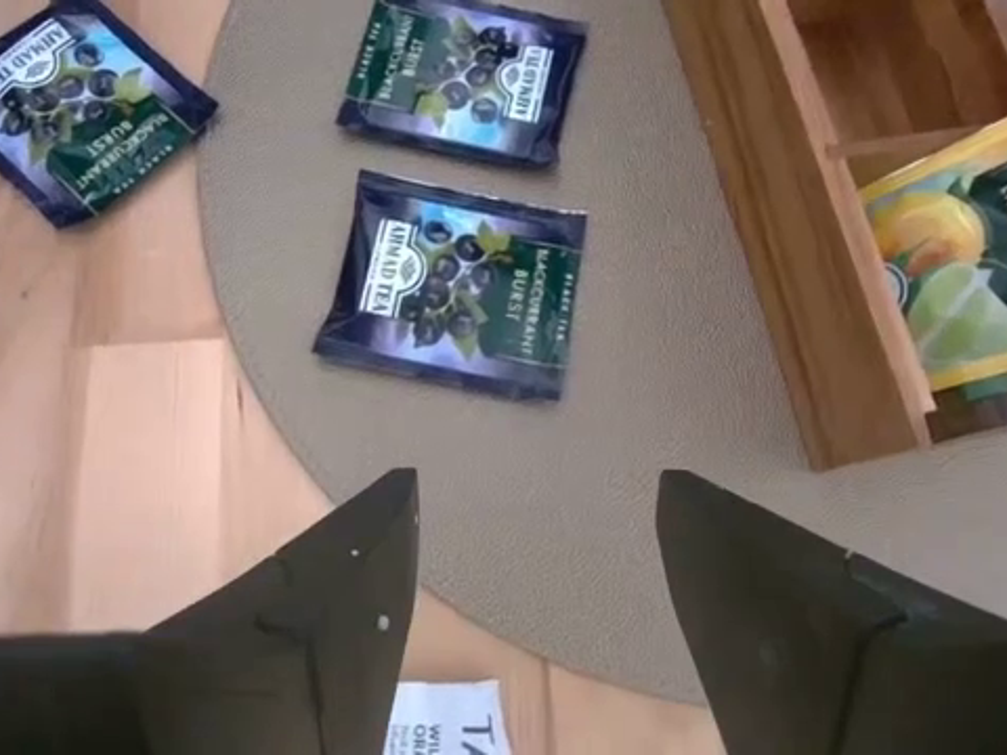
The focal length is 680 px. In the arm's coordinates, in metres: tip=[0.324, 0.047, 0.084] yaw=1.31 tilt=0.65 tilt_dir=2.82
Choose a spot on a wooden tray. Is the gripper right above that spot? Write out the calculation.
Wooden tray: at (840, 84)
Where the gripper would land: (506, 534)
Gap right in the picture ≈ 0.120 m
Gap up in the picture ≈ 0.158 m
Picture right, in the arm's axes = (cos(yaw), sin(yaw)) = (cos(1.31), sin(1.31)) = (0.258, 0.966)
Picture up, in the arm's axes = (-sin(yaw), cos(yaw)) = (-0.966, 0.258)
Move = gap right × picture right + gap up × picture up = 0.120 × (0.258, 0.966) + 0.158 × (-0.966, 0.258) = (-0.122, 0.157) m
Target = tip + move = (0.324, 0.047) + (-0.122, 0.157) = (0.202, 0.204) m
Distance to move = √((-0.122)² + 0.157²) = 0.199 m
Lined up (within 0.02 m)? 0.199 ≥ 0.02, so no
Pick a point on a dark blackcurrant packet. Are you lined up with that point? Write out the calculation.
Dark blackcurrant packet: at (66, 101)
Where the gripper would land: (506, 534)
Gap right in the picture ≈ -0.146 m
Gap up in the picture ≈ 0.136 m
Picture right, in the arm's axes = (cos(yaw), sin(yaw)) = (cos(1.31), sin(1.31)) = (0.258, 0.966)
Picture up, in the arm's axes = (-sin(yaw), cos(yaw)) = (-0.966, 0.258)
Move = gap right × picture right + gap up × picture up = -0.146 × (0.258, 0.966) + 0.136 × (-0.966, 0.258) = (-0.169, -0.106) m
Target = tip + move = (0.324, 0.047) + (-0.169, -0.106) = (0.155, -0.059) m
Distance to move = √((-0.169)² + (-0.106)²) = 0.199 m
Lined up (within 0.02 m)? 0.199 ≥ 0.02, so no
